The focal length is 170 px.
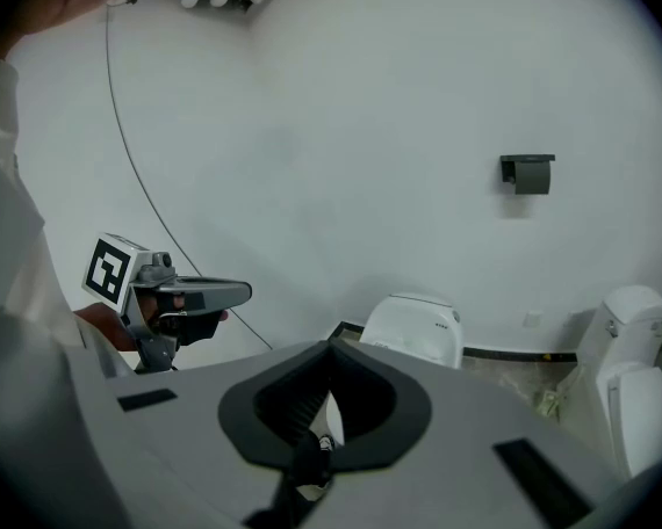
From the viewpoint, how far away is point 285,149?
2.893 feet

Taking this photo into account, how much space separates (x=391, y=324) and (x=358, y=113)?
923 mm

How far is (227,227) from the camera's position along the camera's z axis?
2.392 ft

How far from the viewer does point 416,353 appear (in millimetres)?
625

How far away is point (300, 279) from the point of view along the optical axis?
107.1 centimetres

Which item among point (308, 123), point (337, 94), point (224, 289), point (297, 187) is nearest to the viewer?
point (224, 289)

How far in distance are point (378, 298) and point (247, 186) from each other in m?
0.975

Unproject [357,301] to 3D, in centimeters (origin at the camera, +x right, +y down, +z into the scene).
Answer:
(17.7, 25.0, 118.1)

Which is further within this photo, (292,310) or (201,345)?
(292,310)

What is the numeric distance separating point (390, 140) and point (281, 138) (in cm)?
63.3

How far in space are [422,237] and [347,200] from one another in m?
0.403

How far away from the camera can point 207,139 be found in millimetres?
599

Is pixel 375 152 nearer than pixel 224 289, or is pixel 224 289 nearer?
pixel 224 289

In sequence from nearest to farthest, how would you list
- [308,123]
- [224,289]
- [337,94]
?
[224,289] → [337,94] → [308,123]

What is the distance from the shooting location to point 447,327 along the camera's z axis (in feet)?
1.790

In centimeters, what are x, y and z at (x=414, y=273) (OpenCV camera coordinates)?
(42.0, 4.7, 84.6)

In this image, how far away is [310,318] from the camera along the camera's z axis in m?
1.142

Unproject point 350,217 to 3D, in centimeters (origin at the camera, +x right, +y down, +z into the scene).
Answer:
(10.1, -24.6, 89.4)

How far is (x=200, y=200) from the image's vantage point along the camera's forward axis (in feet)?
2.050

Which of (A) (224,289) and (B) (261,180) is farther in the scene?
(B) (261,180)

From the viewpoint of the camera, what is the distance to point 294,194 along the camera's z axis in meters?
1.027

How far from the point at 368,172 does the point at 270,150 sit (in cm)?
59.1

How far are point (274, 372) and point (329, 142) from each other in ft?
3.052
